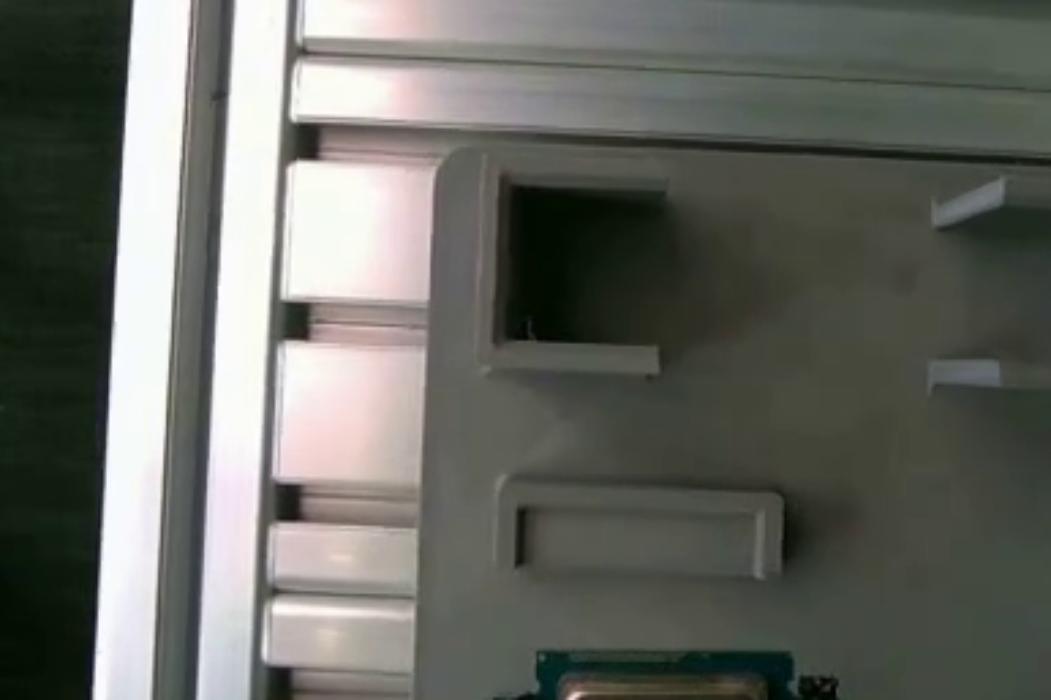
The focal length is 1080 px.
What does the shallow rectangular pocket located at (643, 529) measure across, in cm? 1.9
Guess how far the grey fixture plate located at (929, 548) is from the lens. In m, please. 0.229
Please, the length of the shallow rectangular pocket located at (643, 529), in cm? 5.8
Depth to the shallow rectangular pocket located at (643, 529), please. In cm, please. 21.9
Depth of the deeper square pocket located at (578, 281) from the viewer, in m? 0.229
